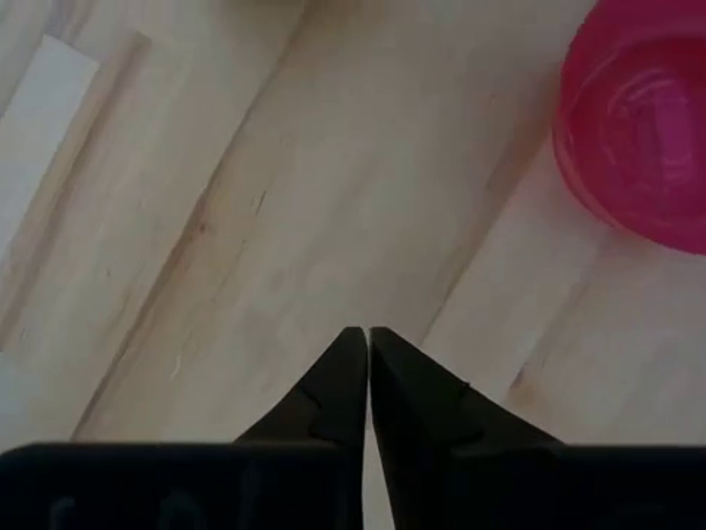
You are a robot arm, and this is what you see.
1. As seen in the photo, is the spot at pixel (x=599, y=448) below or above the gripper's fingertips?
In the photo, the spot at pixel (x=599, y=448) is below the gripper's fingertips.
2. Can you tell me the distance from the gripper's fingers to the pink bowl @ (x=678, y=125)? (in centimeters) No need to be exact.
It's 21 centimeters.
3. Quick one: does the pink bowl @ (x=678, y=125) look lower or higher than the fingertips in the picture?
In the picture, the pink bowl @ (x=678, y=125) appears higher than the fingertips.
